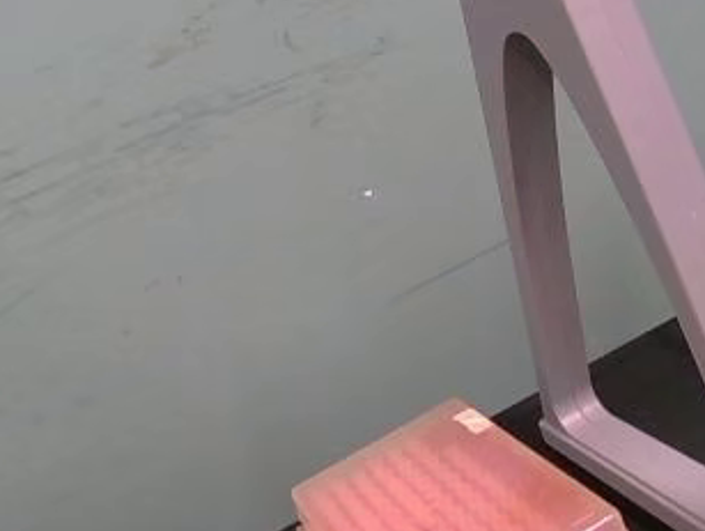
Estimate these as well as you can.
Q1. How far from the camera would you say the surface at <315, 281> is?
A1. 72.2 cm

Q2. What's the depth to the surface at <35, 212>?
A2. 64.2 cm

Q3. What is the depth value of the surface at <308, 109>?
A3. 69.0 cm

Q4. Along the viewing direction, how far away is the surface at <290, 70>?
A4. 68.0 cm

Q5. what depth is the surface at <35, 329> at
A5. 66.0 cm

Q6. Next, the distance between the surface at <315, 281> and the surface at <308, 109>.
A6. 13.3 cm

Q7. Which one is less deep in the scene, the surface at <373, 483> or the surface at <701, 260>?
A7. the surface at <701, 260>

